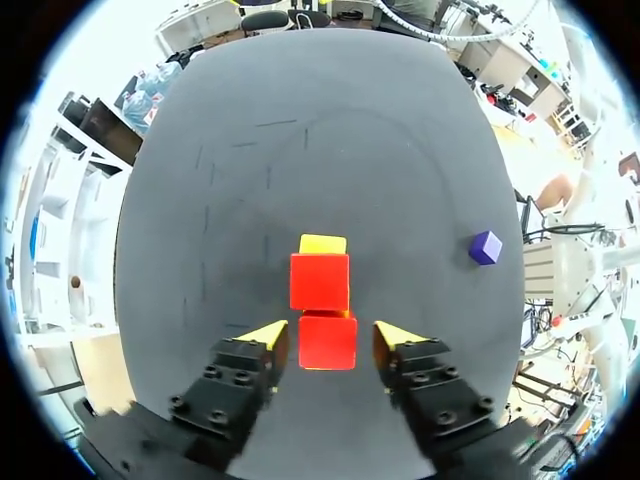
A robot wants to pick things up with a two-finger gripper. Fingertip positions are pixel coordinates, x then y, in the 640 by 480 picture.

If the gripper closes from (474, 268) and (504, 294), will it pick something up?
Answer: No

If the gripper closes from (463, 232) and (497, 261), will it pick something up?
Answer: Yes

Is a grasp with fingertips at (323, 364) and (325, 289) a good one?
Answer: No

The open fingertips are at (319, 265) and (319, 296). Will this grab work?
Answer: No

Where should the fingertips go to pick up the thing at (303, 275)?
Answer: [[281, 280], [360, 280]]

